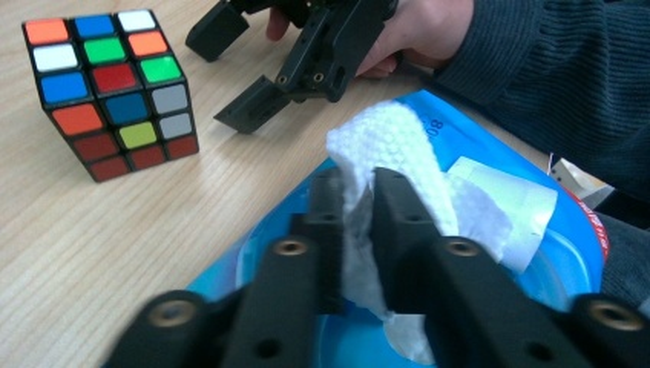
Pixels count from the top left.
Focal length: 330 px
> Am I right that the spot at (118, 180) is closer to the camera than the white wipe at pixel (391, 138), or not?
No
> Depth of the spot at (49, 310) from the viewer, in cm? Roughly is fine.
About 14 centimeters
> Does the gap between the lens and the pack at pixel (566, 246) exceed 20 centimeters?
No
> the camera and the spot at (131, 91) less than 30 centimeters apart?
Yes
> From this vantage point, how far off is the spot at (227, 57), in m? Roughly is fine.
About 0.24 meters
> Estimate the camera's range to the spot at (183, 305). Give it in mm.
About 59 millimeters
